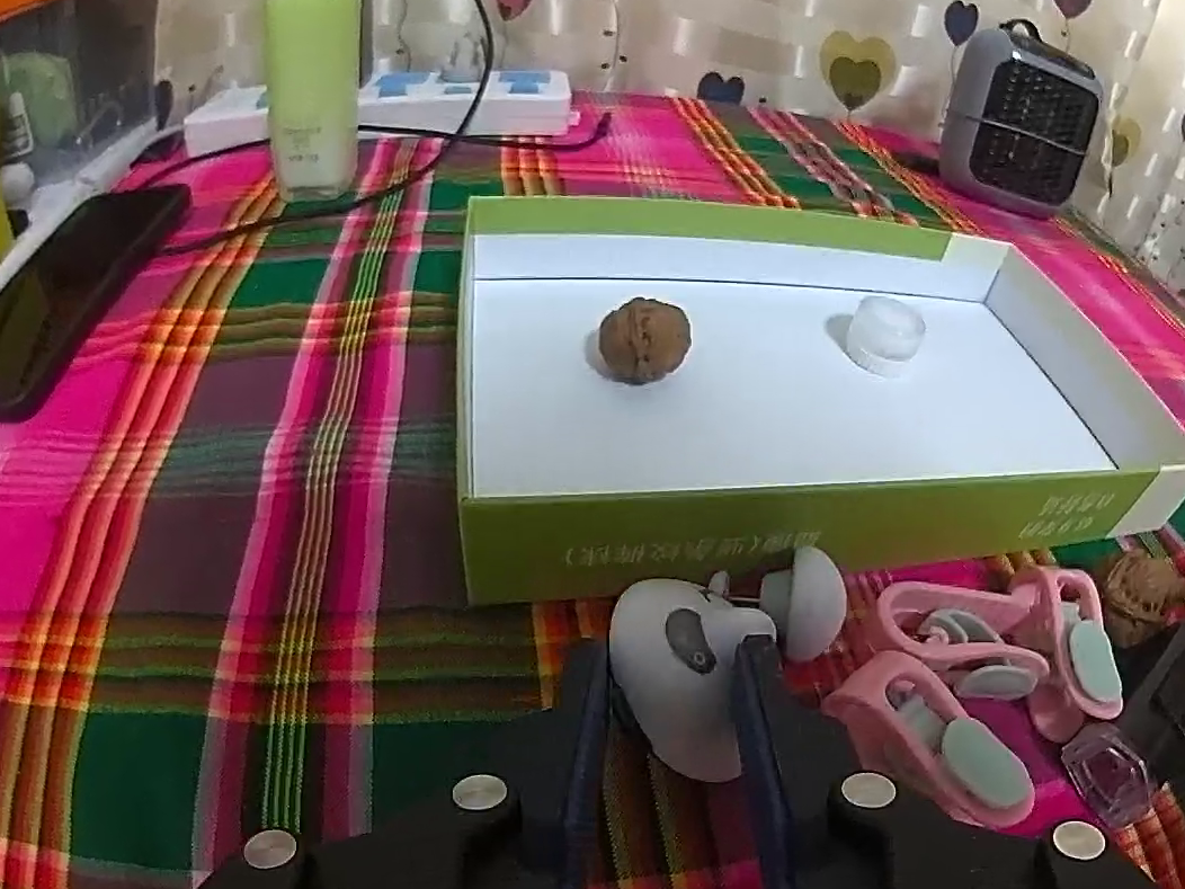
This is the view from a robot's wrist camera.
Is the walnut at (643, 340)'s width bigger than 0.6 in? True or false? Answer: True
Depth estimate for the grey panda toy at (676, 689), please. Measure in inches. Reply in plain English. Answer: 4.5 in.
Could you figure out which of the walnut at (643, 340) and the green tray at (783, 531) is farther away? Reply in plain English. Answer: The walnut is the farther one.
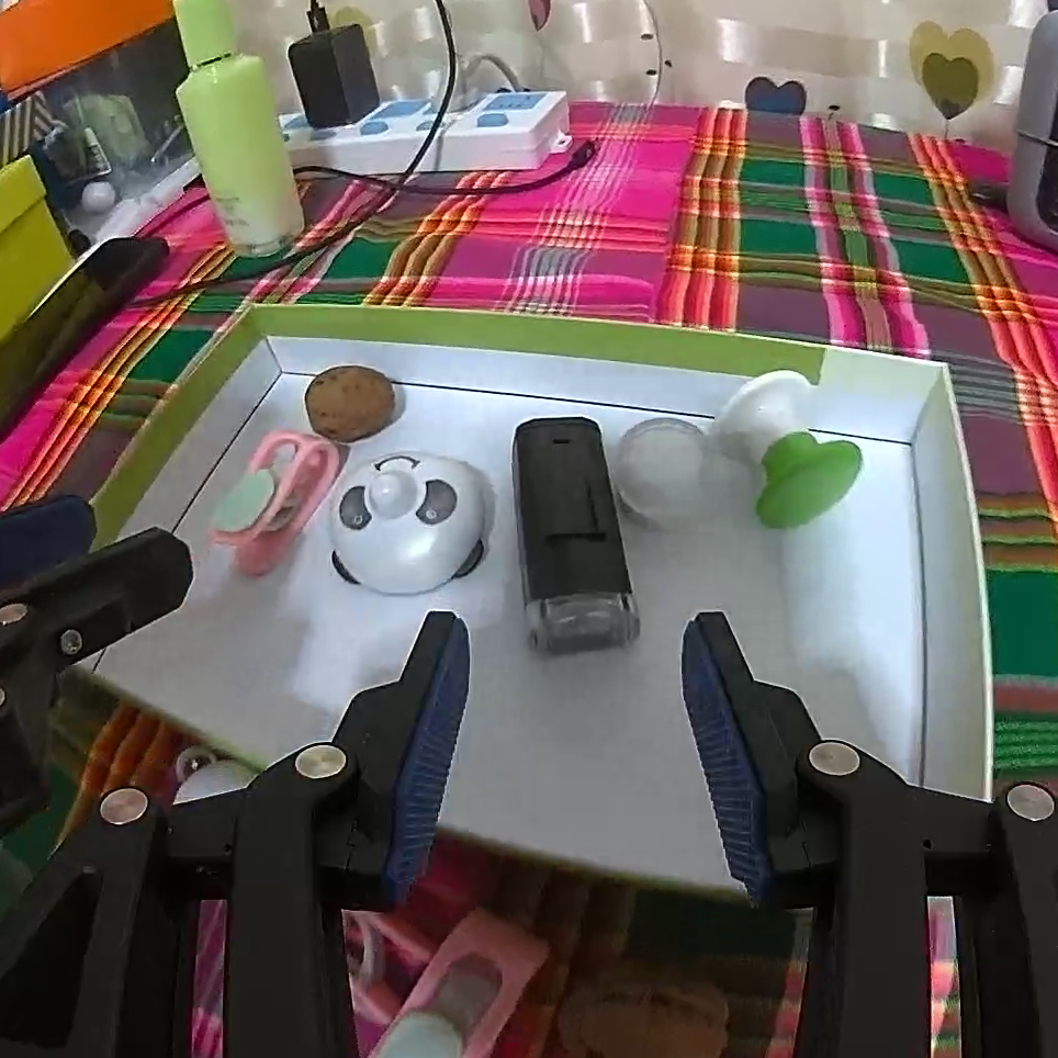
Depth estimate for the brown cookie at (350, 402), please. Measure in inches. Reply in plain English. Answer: 8.2 in.
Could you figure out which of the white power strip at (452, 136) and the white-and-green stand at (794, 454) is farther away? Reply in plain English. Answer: The white power strip is the farther one.
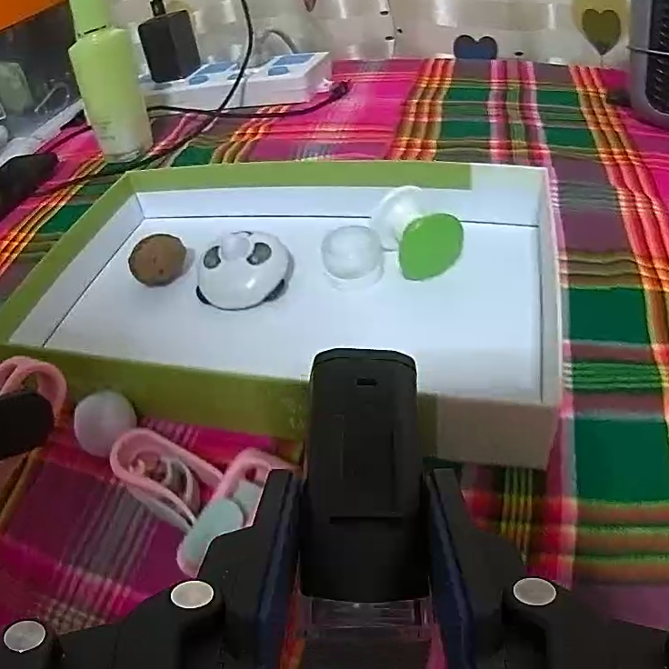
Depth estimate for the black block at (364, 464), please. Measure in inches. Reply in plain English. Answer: 4.4 in.
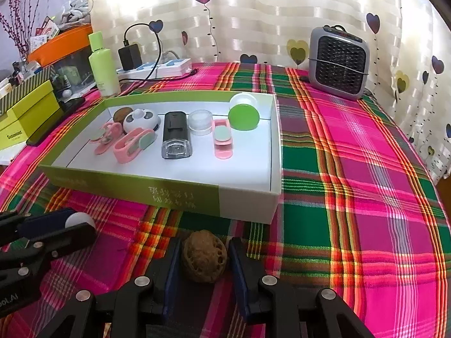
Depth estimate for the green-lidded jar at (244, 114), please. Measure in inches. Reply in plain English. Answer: 7.5 in.
